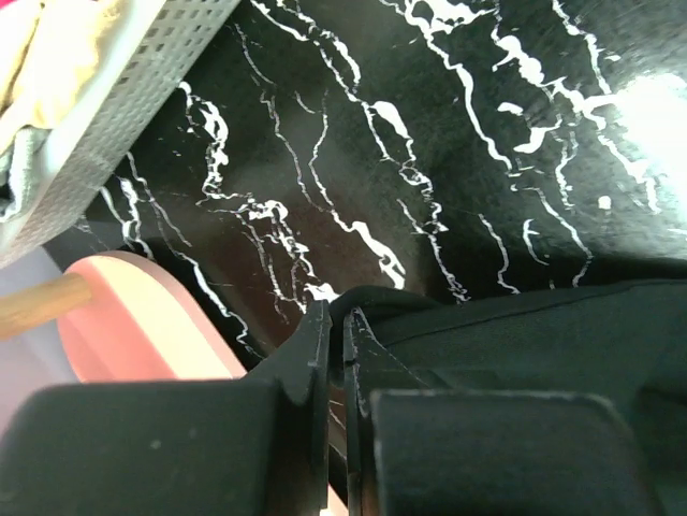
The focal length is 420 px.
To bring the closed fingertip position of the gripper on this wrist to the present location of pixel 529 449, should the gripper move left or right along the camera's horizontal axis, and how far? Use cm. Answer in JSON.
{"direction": "right", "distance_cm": 1.6}

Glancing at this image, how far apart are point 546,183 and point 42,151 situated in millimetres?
253

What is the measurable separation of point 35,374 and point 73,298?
106mm

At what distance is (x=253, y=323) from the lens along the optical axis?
329 millimetres

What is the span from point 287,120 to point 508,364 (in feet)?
0.647

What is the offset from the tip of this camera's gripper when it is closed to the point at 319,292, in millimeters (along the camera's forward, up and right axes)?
(147, -3, -16)

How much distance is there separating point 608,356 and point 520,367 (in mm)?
49

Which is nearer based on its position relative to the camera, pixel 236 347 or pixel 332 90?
pixel 332 90

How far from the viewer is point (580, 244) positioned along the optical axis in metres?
0.222

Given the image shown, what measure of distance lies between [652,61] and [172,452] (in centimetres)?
24.1

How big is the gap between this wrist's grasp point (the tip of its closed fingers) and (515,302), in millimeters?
126

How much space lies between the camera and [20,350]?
0.378 m

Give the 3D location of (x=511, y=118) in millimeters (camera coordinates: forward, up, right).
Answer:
(216, 74, 86)

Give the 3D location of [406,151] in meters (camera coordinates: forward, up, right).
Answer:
(0.242, 0.064, 0.035)

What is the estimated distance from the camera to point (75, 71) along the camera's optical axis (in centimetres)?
17.0

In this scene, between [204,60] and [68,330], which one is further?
[68,330]

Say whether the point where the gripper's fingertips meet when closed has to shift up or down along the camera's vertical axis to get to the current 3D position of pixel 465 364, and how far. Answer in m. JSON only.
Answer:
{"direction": "down", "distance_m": 0.037}

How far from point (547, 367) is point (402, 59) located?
0.188 metres

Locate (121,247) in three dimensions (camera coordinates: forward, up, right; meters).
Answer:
(0.362, 0.012, -0.194)

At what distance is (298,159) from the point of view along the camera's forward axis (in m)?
0.270

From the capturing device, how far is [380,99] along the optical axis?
9.41 inches

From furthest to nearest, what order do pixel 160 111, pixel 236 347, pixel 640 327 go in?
pixel 236 347 > pixel 160 111 > pixel 640 327

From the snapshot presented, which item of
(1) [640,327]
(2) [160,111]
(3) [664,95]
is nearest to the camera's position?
(3) [664,95]

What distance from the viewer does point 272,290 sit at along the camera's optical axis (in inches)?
12.30

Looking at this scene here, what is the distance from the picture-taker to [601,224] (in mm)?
215

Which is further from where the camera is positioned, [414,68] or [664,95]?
[414,68]

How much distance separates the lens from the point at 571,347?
230 millimetres
